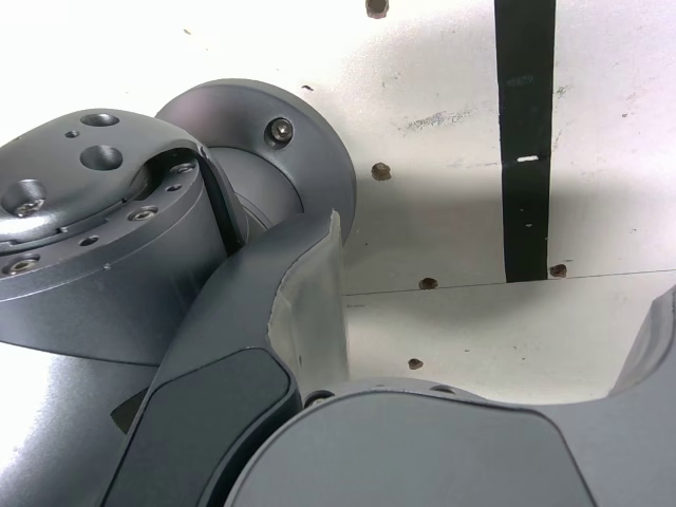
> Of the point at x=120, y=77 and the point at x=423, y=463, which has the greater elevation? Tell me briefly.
The one that's higher is the point at x=423, y=463.
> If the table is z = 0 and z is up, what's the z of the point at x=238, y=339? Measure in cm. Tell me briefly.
Measured up from the table, the point at x=238, y=339 is at 12.6 cm.
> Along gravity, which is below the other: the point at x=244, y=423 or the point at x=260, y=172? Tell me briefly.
Of the point at x=244, y=423 and the point at x=260, y=172, the point at x=260, y=172 is lower.
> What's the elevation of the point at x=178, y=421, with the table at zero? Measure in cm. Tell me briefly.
Relative to the table, the height of the point at x=178, y=421 is 14.3 cm.
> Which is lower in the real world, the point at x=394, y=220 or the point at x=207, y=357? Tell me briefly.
Of the point at x=394, y=220 and the point at x=207, y=357, the point at x=394, y=220 is lower.
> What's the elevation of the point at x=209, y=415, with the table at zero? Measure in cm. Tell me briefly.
The point at x=209, y=415 is 14.2 cm above the table.
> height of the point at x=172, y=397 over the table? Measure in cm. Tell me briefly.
Relative to the table, the height of the point at x=172, y=397 is 13.9 cm.
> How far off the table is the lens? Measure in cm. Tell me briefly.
The lens's height over the table is 17.5 cm.
